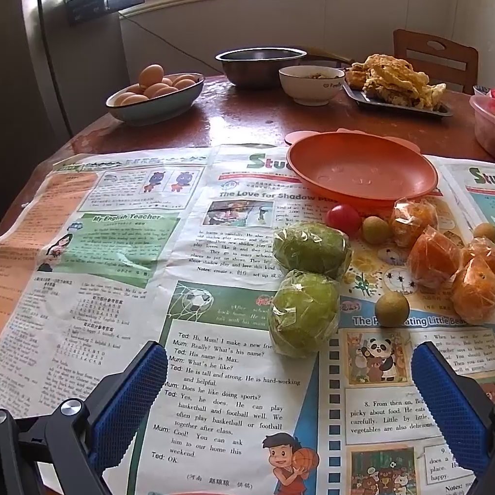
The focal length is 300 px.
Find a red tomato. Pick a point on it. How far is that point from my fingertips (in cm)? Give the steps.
Where the fingertips would meet: pixel (286, 343), depth ≈ 13.1 cm
Red tomato: pixel (342, 217), depth ≈ 23.0 cm
Ahead = object depth - fingertip depth = 23.0 - 13.1 = 9.9 cm
Right of the fingertips ≈ 4.4 cm
Down from the fingertips ≈ -7.1 cm
Straight-line distance = √(ahead² + right² + down²) = √(9.9² + 4.4² + (-7.1)²) = 13.0 cm
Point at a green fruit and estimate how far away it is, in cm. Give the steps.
Location: (305, 306)
Opposite edges: (296, 357), (311, 273)
Apparent size = √((311 - 296)² + (357 - 273)²) = 85 px
Physical size ≈ 4.9 cm
Depth = focal length × physical size / apparent size = 300 × 4.9 / 85 = 17.3 cm
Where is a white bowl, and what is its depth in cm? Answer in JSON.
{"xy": [313, 92], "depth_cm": 42.2}
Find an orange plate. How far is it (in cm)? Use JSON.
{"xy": [351, 167], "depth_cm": 31.0}
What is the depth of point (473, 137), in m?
0.417
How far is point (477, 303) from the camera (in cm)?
17.0
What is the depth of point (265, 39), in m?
1.001
